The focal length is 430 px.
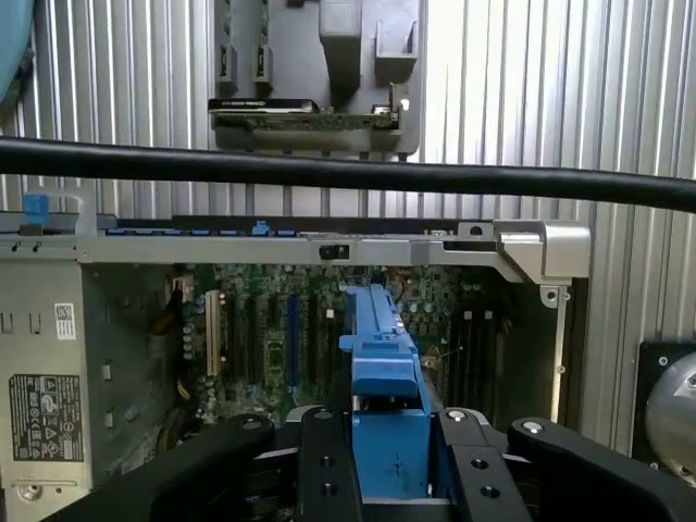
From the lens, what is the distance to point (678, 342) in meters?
0.457

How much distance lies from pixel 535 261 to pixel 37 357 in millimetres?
350

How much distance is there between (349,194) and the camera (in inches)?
17.52

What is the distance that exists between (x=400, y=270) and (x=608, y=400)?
0.274 meters

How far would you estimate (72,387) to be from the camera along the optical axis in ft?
0.981

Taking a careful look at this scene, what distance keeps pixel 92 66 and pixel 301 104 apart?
24.6cm

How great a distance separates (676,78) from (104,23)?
22.98 inches

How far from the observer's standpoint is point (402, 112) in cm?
43.3

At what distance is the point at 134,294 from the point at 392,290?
9.44 inches

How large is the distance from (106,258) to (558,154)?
42.4 cm

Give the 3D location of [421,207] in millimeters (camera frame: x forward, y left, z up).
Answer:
(446, -77, 61)

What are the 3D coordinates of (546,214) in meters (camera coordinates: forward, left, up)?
(0.446, -0.208, 0.053)

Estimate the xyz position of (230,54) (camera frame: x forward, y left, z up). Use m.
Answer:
(0.405, 0.112, 0.201)

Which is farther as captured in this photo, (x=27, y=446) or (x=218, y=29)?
(x=218, y=29)

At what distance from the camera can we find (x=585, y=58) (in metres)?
0.428

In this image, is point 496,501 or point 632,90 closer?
point 496,501

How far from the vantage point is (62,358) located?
0.974 feet

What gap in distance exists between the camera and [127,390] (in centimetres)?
35.3

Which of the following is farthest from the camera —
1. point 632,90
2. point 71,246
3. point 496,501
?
point 632,90

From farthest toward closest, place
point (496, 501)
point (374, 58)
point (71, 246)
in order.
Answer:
point (374, 58), point (71, 246), point (496, 501)

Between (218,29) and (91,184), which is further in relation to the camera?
(91,184)

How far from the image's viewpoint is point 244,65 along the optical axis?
422 mm

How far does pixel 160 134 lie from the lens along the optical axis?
0.441 metres
